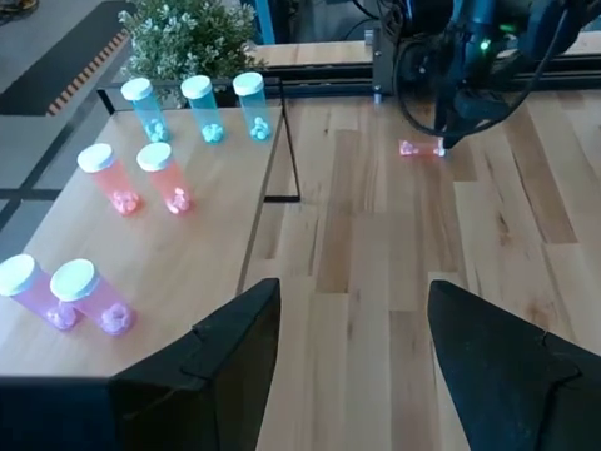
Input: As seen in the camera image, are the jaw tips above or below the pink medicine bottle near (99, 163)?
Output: below
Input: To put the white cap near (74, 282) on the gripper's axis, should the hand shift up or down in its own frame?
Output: down
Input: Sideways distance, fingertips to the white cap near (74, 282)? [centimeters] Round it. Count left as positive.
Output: 16
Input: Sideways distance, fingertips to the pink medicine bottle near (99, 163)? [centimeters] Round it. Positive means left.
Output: 19
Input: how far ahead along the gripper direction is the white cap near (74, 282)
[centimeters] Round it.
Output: 12
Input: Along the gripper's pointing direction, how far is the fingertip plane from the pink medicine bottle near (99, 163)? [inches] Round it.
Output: 8
